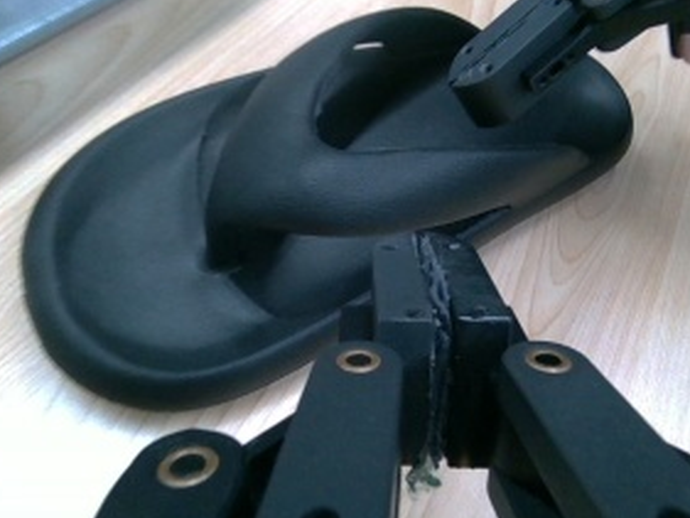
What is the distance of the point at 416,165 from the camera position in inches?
6.27

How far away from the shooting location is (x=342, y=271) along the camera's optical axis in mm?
178

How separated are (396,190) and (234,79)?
10.4 centimetres

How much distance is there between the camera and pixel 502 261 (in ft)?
0.747

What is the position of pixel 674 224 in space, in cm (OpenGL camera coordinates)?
(17.0, 1.8, -26.7)

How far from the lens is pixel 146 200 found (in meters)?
0.185

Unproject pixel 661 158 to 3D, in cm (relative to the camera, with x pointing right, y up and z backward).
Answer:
(17.8, 5.7, -29.3)

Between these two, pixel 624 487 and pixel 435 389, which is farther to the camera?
pixel 435 389

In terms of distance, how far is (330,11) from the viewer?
11.24 inches

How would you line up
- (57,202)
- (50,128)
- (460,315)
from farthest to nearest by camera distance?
(50,128), (57,202), (460,315)

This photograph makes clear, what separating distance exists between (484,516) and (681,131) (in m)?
0.262

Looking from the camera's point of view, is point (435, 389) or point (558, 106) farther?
point (558, 106)

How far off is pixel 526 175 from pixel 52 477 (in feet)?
0.567

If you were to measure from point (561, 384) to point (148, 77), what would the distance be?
22.2 centimetres

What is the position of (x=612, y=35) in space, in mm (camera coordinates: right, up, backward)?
(78, 65, -153)

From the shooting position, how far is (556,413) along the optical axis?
0.060m

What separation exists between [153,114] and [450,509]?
17.4 cm

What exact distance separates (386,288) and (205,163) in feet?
0.427

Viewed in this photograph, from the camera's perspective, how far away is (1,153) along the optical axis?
0.199m

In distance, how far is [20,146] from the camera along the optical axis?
0.663 ft

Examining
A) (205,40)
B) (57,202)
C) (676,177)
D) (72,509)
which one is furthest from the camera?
(676,177)

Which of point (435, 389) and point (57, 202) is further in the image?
point (57, 202)

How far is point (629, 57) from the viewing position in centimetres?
33.7
